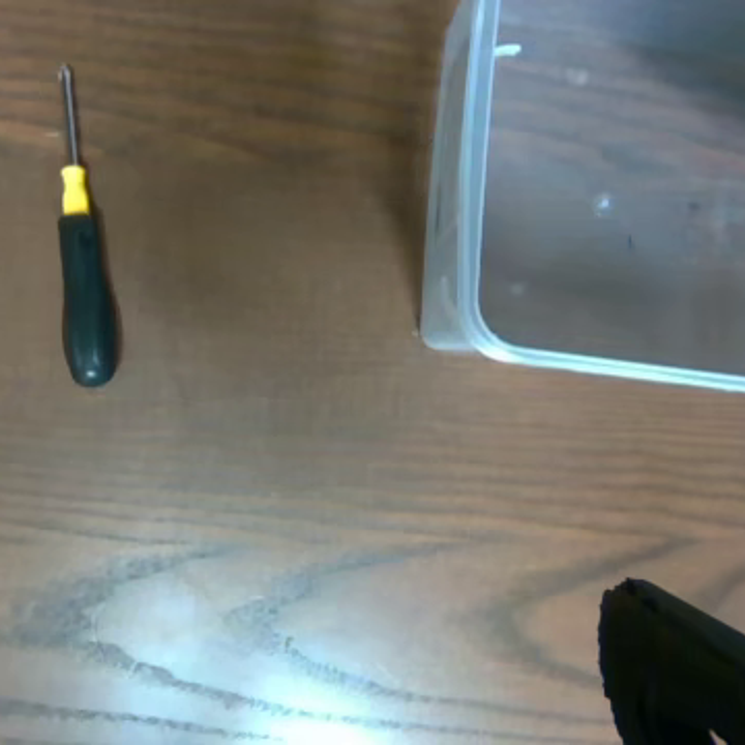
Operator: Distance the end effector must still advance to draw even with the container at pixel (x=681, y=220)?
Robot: 0.260 m
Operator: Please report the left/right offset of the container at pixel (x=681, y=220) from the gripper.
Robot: Right 0.202 m
